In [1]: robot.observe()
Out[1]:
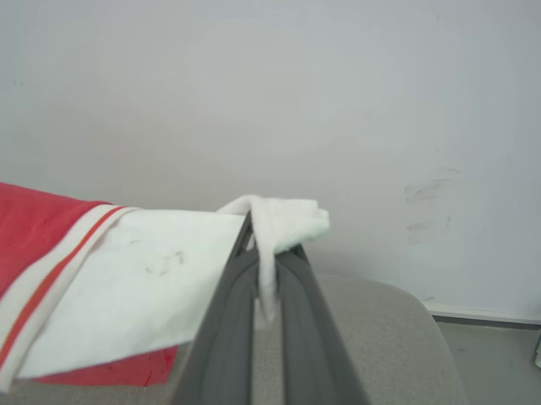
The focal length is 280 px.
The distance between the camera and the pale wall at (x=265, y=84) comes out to 0.417 m.
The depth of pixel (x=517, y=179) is 0.487 m.
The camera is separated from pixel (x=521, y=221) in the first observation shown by 0.547 m.
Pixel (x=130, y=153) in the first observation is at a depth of 0.511 m.
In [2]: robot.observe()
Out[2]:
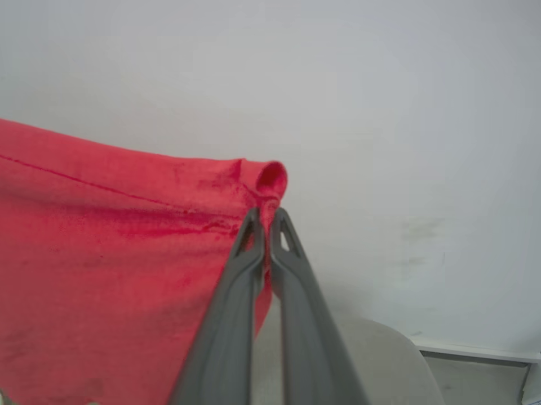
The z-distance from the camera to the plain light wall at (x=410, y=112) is 0.384 m.
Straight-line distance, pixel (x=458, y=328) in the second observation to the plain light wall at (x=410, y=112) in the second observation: 0.615 m.
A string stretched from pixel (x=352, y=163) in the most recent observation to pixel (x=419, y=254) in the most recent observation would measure 0.256 m.
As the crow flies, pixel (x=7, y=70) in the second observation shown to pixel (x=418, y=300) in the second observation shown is 0.881 m.
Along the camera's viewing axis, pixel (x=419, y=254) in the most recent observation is 0.546 m out.
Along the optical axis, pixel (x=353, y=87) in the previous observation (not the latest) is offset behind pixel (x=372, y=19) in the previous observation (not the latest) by 0.058 m.
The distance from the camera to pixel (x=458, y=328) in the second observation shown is 0.696 m.
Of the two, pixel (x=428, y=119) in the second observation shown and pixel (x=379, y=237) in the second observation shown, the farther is pixel (x=379, y=237) in the second observation shown.
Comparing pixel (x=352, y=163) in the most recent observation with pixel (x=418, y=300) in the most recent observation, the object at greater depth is pixel (x=418, y=300) in the most recent observation.
